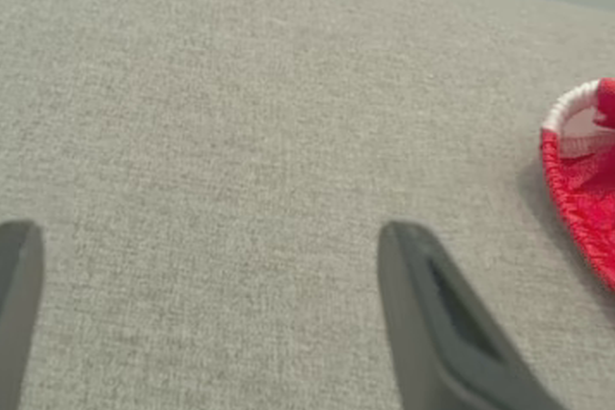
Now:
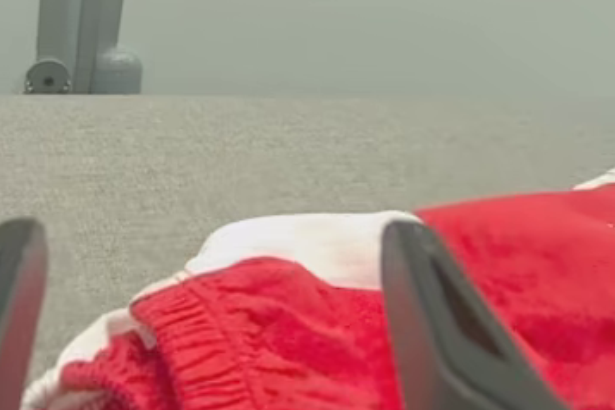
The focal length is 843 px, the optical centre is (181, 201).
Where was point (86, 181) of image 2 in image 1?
[549, 34]
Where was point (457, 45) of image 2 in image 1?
out of view
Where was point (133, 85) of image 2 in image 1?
hidden
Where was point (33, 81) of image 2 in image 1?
hidden
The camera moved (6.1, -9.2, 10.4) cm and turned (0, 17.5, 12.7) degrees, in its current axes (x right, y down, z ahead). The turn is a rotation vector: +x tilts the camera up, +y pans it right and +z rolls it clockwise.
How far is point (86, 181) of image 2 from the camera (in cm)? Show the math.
Match in image 1: (549, 34)
Lens distortion: small
Without the rotation = (549, 34) rotated by (0, -17.5, -12.7) degrees = (232, 2)
Parallax in y = 2 - 181 = -179 px
Pixels from centre = 2 - 201 = -199 px
Depth = (focal length * move down - pixels from centre * move ahead) / parallax = (843 * (-9.2) - (-199) * 10.4) / (-179) = (-7755.6 - (-2069.6)) / (-179) = -5686 / (-179) = 31.8 cm
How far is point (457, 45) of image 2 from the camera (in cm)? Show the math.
Match in image 1: out of view, so can't triangulate
Depth by eye: about 81.2 cm
